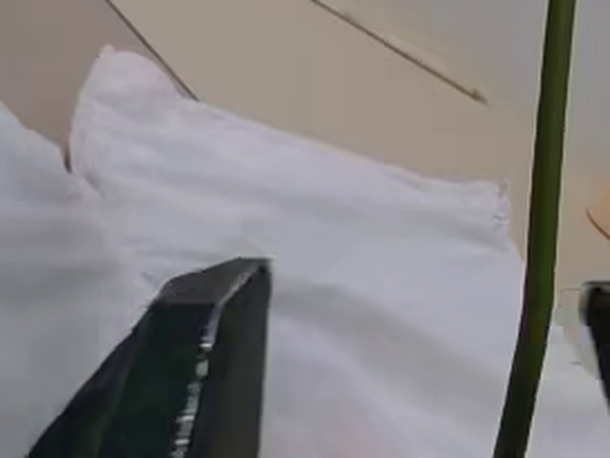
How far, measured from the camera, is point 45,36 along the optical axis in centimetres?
46.5

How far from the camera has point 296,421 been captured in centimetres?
30.4

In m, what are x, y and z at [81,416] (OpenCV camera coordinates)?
(-0.017, 0.015, 0.070)

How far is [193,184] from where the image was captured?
39.2 centimetres

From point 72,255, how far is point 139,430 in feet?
0.841

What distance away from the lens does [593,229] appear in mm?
614

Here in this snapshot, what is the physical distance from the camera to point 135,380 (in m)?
0.069

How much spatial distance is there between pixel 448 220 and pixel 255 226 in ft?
0.418

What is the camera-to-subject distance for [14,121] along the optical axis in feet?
1.185

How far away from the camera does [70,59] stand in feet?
1.515

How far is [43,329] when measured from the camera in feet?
0.903

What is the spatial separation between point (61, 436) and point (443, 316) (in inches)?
13.53

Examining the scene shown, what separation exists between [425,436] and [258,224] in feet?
0.397

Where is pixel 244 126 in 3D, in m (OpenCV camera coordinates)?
(-0.030, -0.052, 0.454)

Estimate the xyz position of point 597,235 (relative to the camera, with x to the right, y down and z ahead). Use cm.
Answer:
(20.6, 0.5, 60.7)

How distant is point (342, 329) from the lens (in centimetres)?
36.3
